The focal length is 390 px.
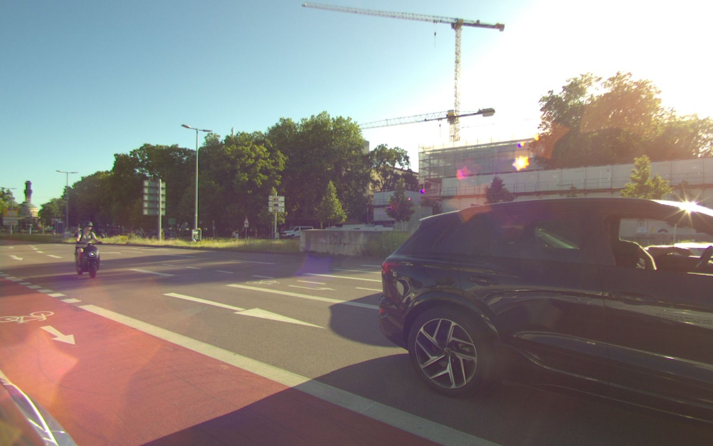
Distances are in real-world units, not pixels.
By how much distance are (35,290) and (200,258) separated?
8.98 m

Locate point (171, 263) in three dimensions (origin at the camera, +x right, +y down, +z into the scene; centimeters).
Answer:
(-787, 165, 1650)

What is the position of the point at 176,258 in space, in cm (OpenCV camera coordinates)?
(-875, 167, 1875)

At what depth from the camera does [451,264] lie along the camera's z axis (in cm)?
332

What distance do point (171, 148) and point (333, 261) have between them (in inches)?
2768

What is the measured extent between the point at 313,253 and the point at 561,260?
15670 millimetres

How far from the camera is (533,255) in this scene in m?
3.00

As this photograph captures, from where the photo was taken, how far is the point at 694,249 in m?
3.79

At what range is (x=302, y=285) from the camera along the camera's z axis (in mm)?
9689

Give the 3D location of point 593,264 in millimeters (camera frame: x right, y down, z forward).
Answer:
(1673, 282, 2804)

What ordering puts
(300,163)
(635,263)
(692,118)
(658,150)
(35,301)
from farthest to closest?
(300,163) → (692,118) → (658,150) → (35,301) → (635,263)

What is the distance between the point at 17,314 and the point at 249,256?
12550 mm

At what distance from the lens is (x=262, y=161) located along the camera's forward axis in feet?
227

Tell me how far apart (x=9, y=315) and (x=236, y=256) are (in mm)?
12623

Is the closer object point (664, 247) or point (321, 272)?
point (664, 247)

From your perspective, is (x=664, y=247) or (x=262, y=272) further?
(x=262, y=272)

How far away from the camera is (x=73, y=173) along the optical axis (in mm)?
48319

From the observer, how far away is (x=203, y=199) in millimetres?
62926

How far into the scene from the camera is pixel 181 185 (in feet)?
242

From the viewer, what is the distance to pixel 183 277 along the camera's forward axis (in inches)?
462

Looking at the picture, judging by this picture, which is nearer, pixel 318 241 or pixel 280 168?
pixel 318 241

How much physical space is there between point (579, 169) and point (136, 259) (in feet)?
146

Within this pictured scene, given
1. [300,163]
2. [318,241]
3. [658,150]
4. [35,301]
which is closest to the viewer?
[35,301]
